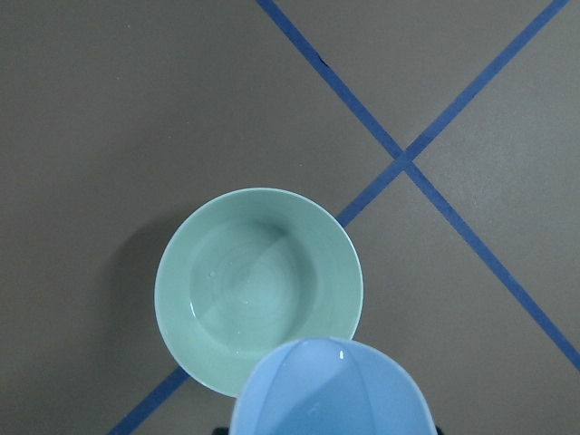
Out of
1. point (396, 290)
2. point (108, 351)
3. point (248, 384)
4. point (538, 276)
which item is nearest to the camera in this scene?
point (248, 384)

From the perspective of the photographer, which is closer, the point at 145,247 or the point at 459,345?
the point at 145,247

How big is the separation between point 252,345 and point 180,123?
0.156m

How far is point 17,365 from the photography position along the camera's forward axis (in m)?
0.250

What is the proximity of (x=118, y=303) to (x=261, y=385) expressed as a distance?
0.438 ft

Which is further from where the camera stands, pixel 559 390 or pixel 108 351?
pixel 559 390

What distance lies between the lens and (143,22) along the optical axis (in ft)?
0.933

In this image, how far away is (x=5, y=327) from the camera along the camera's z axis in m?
0.250

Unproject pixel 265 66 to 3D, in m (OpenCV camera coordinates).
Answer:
(-0.018, -0.107, 0.299)

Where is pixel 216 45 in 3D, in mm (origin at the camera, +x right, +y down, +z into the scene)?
(-52, -119, 293)

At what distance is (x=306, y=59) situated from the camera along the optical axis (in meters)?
0.305

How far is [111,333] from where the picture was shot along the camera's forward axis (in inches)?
10.31

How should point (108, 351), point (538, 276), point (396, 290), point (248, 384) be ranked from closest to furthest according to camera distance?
point (248, 384) < point (108, 351) < point (396, 290) < point (538, 276)

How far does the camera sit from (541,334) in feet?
1.058

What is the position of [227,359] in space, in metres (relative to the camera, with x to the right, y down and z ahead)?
(-0.039, 0.090, 0.263)

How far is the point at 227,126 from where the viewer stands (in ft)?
0.948

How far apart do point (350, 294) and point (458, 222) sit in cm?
11.7

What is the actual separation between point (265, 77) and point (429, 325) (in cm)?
21.4

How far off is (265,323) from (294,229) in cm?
6.5

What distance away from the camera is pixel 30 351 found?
25.2 centimetres

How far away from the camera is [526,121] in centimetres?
33.8

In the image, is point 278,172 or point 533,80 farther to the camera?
point 533,80

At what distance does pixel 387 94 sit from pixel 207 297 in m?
0.198
